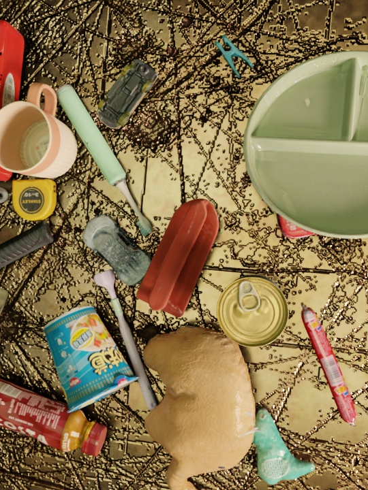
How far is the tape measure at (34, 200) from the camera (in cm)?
82.8
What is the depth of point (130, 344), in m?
0.79
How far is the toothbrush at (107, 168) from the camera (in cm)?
80.4
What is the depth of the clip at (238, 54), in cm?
76.7
